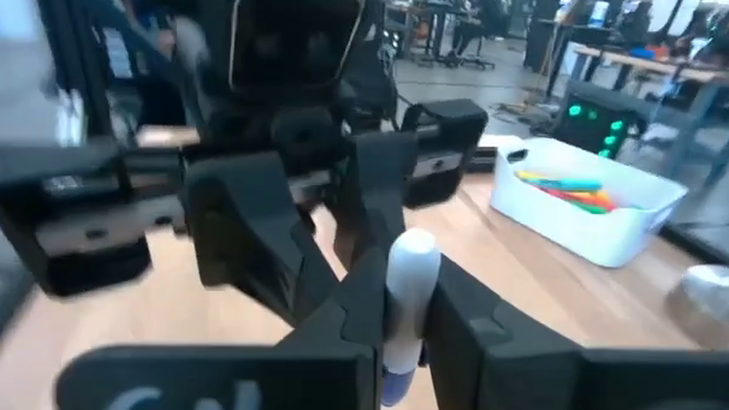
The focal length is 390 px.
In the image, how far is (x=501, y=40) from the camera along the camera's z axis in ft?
14.863

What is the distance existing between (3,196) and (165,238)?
12.96 inches

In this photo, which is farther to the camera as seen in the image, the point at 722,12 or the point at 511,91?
the point at 511,91

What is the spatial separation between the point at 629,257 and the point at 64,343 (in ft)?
1.844

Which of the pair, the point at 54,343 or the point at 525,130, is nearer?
the point at 54,343

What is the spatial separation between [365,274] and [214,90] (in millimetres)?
105

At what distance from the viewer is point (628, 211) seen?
400 mm

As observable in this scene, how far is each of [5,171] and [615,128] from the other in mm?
3230

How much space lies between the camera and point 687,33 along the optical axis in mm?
2592

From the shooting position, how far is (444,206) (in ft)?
1.805

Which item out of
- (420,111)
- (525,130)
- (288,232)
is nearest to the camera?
(288,232)

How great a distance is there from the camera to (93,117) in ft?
1.502

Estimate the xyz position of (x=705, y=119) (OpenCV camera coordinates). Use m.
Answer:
(2.205, -0.551, 2.553)

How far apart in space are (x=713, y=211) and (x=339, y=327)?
11.829 ft

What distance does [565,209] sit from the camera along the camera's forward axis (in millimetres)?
449

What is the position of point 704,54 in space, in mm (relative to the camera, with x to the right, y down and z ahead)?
(2164, -956, 2522)

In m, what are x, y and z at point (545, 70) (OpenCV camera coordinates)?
(1.777, -1.321, 3.870)

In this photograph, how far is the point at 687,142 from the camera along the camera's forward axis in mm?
2584

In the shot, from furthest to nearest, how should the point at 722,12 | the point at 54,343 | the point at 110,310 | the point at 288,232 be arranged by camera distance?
the point at 722,12 > the point at 110,310 > the point at 54,343 > the point at 288,232

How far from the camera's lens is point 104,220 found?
5.04 inches

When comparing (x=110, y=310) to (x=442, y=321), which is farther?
(x=110, y=310)

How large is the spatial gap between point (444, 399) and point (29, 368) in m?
0.321

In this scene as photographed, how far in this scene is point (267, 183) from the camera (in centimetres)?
12.9
